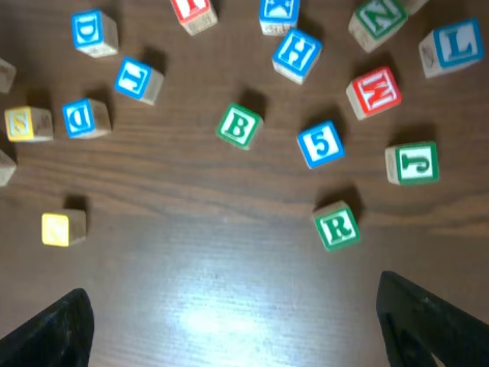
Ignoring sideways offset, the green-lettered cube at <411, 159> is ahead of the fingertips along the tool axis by 176mm.
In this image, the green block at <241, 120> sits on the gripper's right.
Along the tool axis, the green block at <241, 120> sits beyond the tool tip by 210mm.
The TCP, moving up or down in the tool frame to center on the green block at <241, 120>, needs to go 2mm up.
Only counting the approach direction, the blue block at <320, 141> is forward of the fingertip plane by 192mm.
